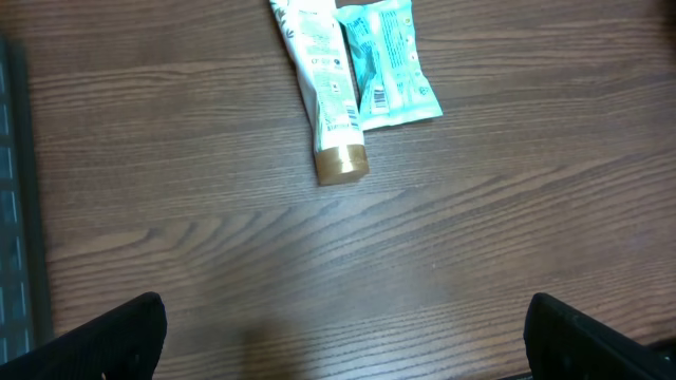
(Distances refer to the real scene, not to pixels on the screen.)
Q: How far off is the point at (102, 223) from the point at (407, 140)? Don't use digits.
A: three hundred ten millimetres
Q: From the point at (18, 94), how far is the point at (230, 92)? Don't use digits.
A: one hundred ninety-one millimetres
Q: What's the z-distance of the point at (18, 94) from the camera? Don't use digits.
A: three hundred sixteen millimetres
Q: Given the point at (102, 223) and the point at (68, 349), return the one farther from the camera.
A: the point at (102, 223)
Q: Tell me the distance from the viewpoint to the point at (371, 284). Don't use digits.
A: three hundred forty-five millimetres
Q: Work out how far the point at (68, 349) is from the point at (332, 138). Don't use digits.
A: two hundred fifty-five millimetres
Q: Depth comparison between the point at (332, 138) and the point at (407, 140): which is farther?
A: the point at (407, 140)
